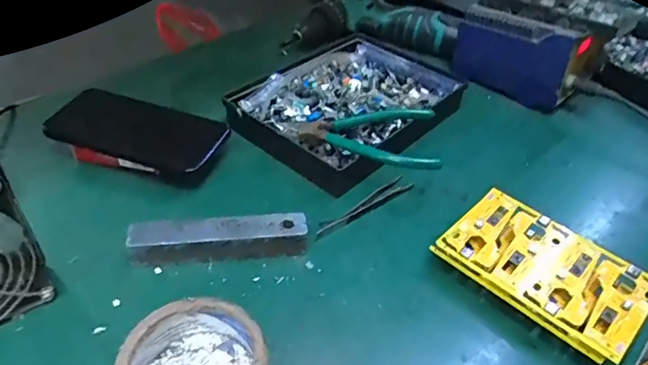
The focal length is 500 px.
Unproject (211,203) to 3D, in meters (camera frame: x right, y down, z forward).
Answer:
(-0.103, 0.019, 0.455)

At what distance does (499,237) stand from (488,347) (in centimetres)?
9.7

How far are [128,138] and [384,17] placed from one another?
1.287ft

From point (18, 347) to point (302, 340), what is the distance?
19.4 centimetres

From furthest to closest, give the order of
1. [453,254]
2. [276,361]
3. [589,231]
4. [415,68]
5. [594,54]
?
[594,54] > [415,68] > [589,231] > [453,254] > [276,361]

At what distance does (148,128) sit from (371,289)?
0.262 meters

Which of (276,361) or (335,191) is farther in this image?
(335,191)

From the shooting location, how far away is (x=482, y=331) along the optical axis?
374 millimetres

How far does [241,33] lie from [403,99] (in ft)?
0.864

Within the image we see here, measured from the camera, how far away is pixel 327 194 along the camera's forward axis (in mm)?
475

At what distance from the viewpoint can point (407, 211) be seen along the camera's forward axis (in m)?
0.459

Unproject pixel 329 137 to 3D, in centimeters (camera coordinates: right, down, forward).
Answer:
(0.6, -4.2, 46.7)

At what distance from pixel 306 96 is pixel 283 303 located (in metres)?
0.248

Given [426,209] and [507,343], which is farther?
[426,209]

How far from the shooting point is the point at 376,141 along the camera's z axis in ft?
1.648

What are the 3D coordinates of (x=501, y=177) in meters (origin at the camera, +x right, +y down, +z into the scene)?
(0.176, -0.004, 0.492)

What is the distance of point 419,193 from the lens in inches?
19.00

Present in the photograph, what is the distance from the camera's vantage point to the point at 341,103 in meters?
0.526

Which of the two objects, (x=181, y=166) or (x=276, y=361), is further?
(x=181, y=166)

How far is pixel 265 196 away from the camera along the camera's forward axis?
0.466 m

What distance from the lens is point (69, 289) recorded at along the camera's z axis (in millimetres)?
375

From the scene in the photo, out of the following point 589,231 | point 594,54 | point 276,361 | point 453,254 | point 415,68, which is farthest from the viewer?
point 594,54

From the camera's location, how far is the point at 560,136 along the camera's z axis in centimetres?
58.3
